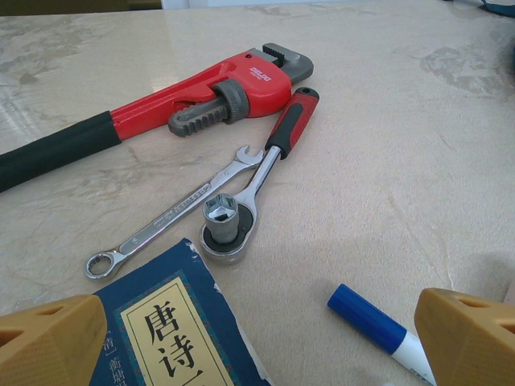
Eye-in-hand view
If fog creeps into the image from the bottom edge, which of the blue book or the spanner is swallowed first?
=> The blue book
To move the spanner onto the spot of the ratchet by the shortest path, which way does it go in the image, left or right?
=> Right
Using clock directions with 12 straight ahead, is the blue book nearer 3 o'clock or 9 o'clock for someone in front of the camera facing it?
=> 3 o'clock
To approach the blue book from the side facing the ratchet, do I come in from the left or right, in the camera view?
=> Right
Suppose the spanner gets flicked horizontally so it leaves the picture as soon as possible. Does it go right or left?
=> Left
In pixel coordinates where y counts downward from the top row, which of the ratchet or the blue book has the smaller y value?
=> The ratchet
